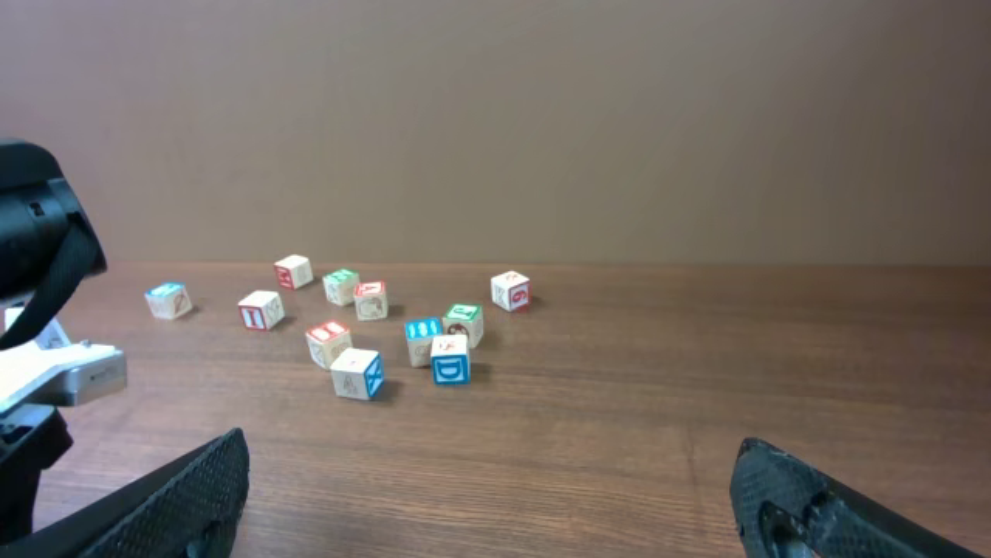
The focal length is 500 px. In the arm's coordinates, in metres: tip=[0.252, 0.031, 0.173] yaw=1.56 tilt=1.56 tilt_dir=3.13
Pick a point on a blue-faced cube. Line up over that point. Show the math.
Blue-faced cube: at (449, 349)
Going straight down, the gripper lands: below the image
Offset right in the image ≈ -0.044 m
Offset up in the image ≈ 0.275 m
Image right, in the arm's axes = (cos(yaw), sin(yaw)) = (cos(1.56), sin(1.56)) = (0.011, 1.000)
Image up, in the arm's axes = (-sin(yaw), cos(yaw)) = (-1.000, 0.011)
Move = offset right * image right + offset up * image up = -0.044 * (0.011, 1.000) + 0.275 * (-1.000, 0.011) = (-0.275, -0.041) m
Goal = tip + move = (0.252, 0.031) + (-0.275, -0.041) = (-0.023, -0.010) m
Distance to move = sqrt((-0.275)^2 + (-0.041)^2) = 0.278 m
Lined up already (within 0.02 m)? 0.278 >= 0.02, so no
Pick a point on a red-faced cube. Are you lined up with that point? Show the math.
Red-faced cube: at (329, 338)
Going straight down, the gripper lands: below the image
Offset right in the image ≈ -0.152 m
Offset up in the image ≈ 0.300 m
Image right, in the arm's axes = (cos(yaw), sin(yaw)) = (cos(1.56), sin(1.56)) = (0.011, 1.000)
Image up, in the arm's axes = (-sin(yaw), cos(yaw)) = (-1.000, 0.011)
Move = offset right * image right + offset up * image up = -0.152 * (0.011, 1.000) + 0.300 * (-1.000, 0.011) = (-0.302, -0.149) m
Goal = tip + move = (0.252, 0.031) + (-0.302, -0.149) = (-0.050, -0.118) m
Distance to move = sqrt((-0.302)^2 + (-0.149)^2) = 0.337 m
Lined up (within 0.02 m)? 0.337 >= 0.02, so no
